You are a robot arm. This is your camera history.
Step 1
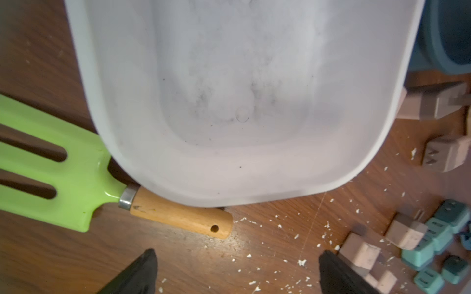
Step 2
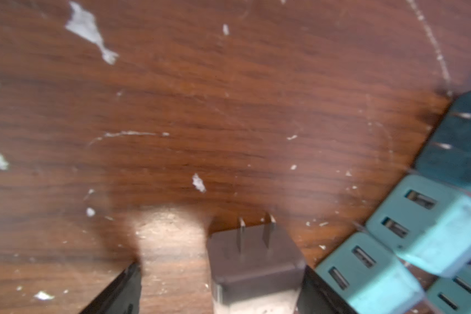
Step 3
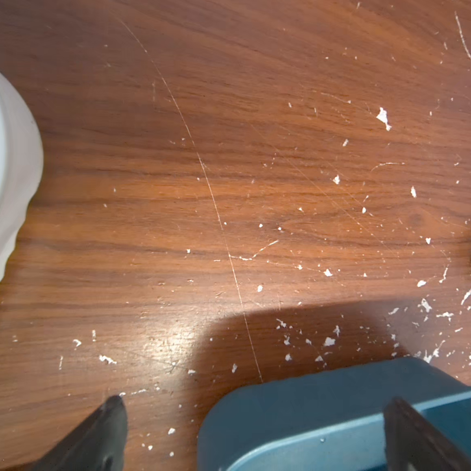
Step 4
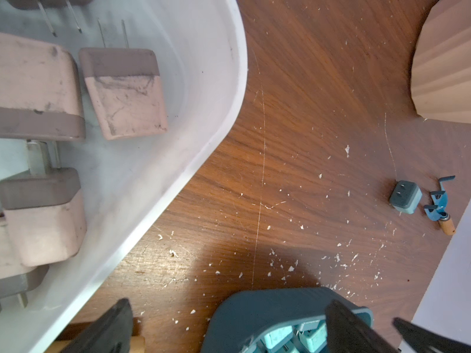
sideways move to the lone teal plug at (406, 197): 11.6 inches right.
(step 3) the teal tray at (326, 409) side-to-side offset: 1.9 inches right.
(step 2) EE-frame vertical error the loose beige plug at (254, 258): 0.6 inches up.
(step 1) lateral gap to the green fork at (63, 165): 4.4 inches left.
